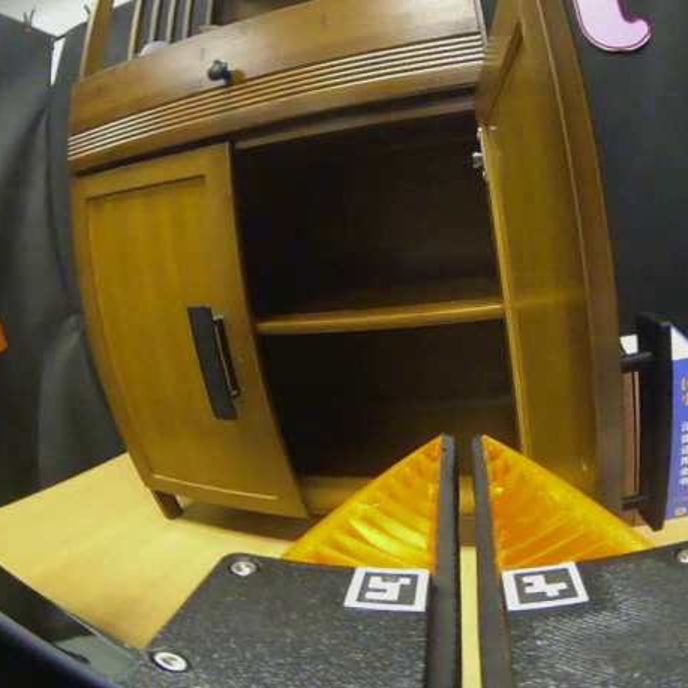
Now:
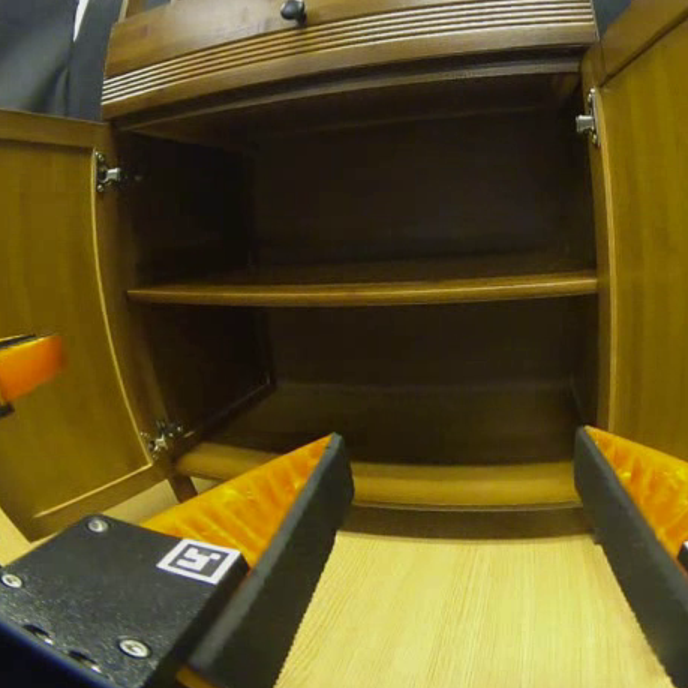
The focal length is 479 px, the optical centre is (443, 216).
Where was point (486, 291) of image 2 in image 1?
[406, 317]
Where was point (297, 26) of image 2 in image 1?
[224, 84]
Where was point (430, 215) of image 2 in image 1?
[383, 243]
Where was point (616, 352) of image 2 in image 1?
[522, 371]
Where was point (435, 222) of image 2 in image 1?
[387, 249]
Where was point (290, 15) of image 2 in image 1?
[216, 75]
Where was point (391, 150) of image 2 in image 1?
[342, 183]
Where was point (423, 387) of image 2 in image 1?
[390, 406]
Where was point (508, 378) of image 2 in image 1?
[471, 394]
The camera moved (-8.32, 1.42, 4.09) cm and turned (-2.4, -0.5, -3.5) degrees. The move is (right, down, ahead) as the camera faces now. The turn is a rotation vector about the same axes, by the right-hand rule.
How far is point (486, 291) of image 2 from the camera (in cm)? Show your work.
Same point in image 1: (406, 317)
Lens distortion: too large to triangulate
Depth ≈ 45.5 cm
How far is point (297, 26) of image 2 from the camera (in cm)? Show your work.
Same point in image 1: (224, 84)
Lens distortion: too large to triangulate
Depth ≈ 44.3 cm
